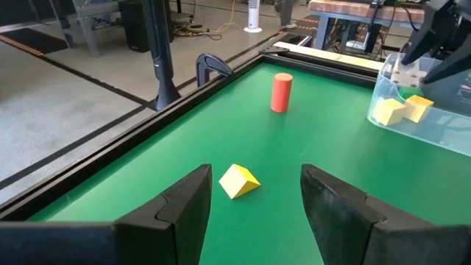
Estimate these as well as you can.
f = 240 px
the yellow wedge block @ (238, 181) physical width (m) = 0.036
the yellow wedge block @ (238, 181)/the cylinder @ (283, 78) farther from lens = cylinder
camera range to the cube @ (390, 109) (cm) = 35.4
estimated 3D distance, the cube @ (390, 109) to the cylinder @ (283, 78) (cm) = 16.6
